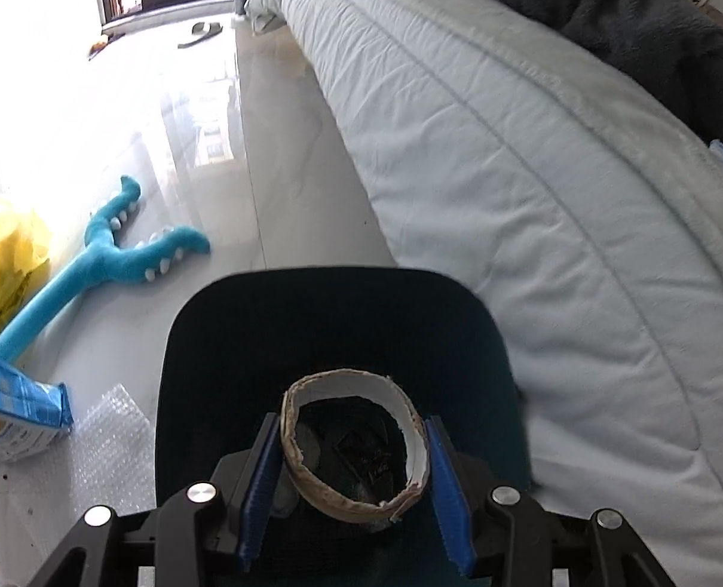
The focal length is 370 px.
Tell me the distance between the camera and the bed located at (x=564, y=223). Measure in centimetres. 18.5
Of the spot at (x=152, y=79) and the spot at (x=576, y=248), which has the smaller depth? spot at (x=576, y=248)
